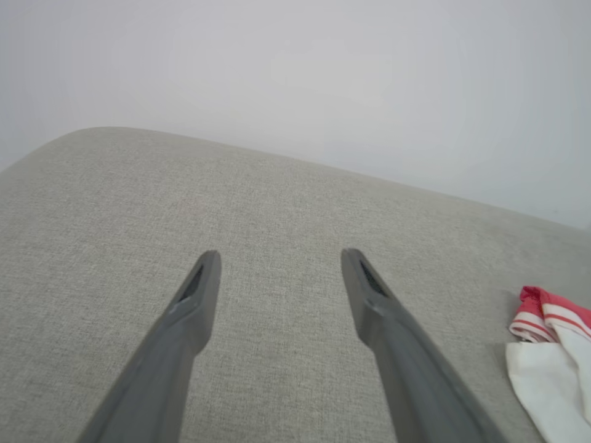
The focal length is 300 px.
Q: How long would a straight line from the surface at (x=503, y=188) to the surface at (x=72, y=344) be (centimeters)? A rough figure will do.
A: Around 77 cm.
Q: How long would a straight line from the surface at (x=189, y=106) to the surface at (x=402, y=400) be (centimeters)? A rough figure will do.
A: Around 57 cm.
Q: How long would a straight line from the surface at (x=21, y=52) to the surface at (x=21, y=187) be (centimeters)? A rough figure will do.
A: Around 36 cm.
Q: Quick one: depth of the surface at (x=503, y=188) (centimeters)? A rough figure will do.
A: Around 65 cm.
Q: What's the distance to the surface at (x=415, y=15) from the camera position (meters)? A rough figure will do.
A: Around 0.44 m.
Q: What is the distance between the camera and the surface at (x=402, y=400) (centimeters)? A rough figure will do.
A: Around 6 cm.
